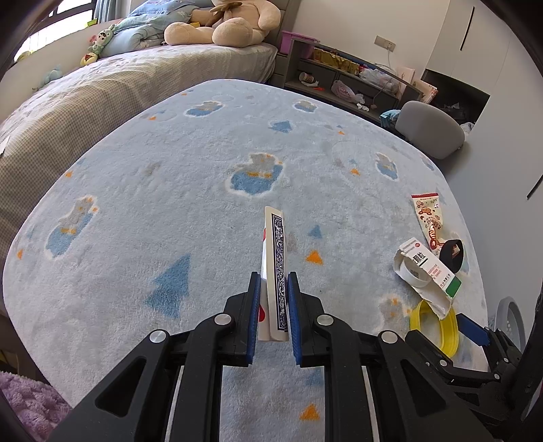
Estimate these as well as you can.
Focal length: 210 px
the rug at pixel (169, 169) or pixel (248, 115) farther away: Pixel (248, 115)
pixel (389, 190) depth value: 28.2 centimeters
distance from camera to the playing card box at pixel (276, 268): 12.6 centimeters
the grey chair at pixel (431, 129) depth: 62.0 centimeters
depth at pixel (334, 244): 19.7 centimeters
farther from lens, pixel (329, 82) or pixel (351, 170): Pixel (329, 82)
